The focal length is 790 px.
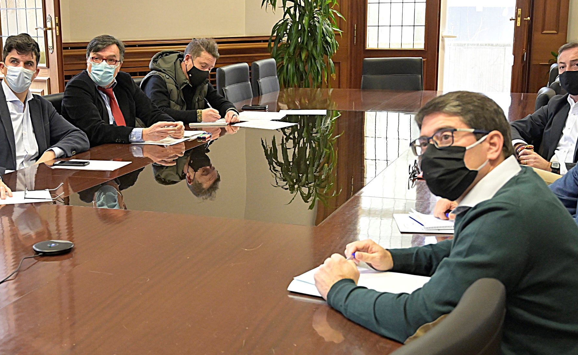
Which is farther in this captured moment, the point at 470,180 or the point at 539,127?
the point at 539,127

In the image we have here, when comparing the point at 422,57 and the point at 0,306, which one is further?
the point at 422,57

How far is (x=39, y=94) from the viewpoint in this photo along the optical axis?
3.97m

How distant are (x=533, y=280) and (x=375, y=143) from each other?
8.41 feet

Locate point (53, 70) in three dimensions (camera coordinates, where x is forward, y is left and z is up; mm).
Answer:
(6948, 2097, 954)

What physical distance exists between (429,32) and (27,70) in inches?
229

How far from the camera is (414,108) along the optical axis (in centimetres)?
546

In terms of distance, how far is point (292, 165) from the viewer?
3.49 meters

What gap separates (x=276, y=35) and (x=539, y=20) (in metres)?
2.62

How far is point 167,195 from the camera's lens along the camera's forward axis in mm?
2849

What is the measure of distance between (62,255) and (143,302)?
0.46m

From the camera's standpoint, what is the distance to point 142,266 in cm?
203

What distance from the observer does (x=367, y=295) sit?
166cm

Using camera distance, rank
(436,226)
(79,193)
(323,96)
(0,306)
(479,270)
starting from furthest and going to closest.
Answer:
(323,96), (79,193), (436,226), (0,306), (479,270)

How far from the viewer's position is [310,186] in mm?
3039

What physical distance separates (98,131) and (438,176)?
2.72 meters

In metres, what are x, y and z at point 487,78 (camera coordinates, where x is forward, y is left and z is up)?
(9.96, -2.42, 1.20)

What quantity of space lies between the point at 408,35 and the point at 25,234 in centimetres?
696

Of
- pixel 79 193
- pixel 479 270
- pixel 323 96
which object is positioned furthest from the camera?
pixel 323 96

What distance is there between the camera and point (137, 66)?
7.92 meters

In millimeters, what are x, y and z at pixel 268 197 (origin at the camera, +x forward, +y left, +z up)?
(2867, 76, -71)

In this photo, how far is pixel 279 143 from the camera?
4060 millimetres

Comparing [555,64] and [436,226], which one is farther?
[555,64]
